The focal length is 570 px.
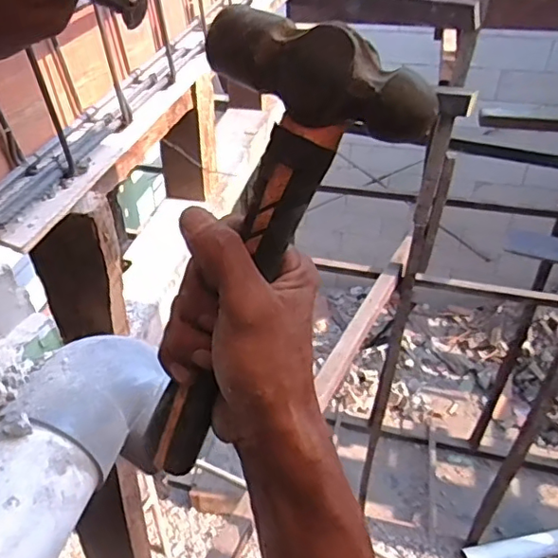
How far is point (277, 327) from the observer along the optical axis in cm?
28.0

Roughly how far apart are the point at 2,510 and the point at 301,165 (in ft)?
1.213

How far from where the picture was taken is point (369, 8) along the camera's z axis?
156.0cm

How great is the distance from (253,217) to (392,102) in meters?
0.088

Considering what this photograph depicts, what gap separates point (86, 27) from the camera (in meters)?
0.752

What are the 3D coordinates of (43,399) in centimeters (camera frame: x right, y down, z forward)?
(-21.6, 11.0, 51.3)

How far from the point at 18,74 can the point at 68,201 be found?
0.178m

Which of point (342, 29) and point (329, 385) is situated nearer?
point (342, 29)

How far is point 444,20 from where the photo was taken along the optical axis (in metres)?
1.508

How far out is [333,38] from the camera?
0.835 ft

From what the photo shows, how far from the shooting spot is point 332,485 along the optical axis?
30.6cm

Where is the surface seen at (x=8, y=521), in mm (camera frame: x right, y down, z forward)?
(-212, 189, 442)

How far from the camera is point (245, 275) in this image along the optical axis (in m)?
0.274

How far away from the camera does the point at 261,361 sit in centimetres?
27.8

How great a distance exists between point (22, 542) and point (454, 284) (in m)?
1.929

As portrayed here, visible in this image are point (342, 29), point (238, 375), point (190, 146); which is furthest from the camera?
point (190, 146)

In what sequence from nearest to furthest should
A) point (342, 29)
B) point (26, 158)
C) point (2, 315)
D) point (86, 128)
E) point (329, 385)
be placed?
point (342, 29)
point (2, 315)
point (26, 158)
point (86, 128)
point (329, 385)

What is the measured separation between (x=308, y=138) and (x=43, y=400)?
37.9cm

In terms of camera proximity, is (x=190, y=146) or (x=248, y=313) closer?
(x=248, y=313)

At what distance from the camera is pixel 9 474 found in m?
0.463

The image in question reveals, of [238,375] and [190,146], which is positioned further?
[190,146]

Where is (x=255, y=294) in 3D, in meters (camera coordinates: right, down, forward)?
(-0.012, 0.007, 0.273)

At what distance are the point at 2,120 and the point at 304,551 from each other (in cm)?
56.0
